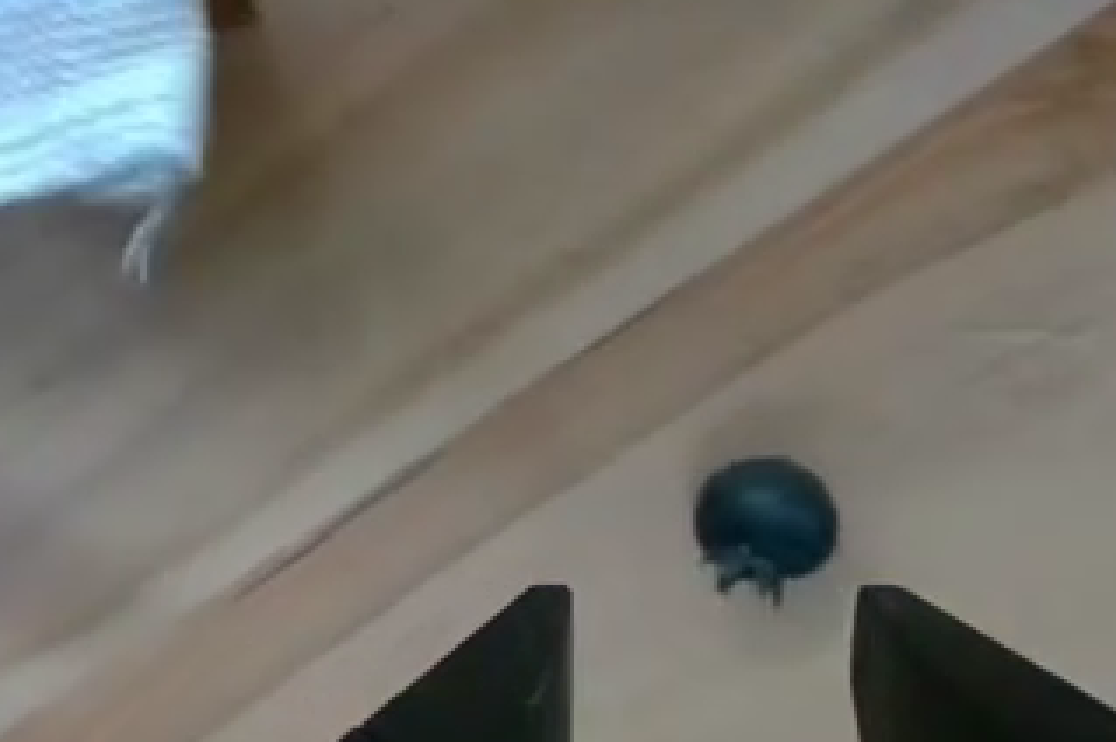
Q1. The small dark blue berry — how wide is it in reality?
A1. 1.5 cm

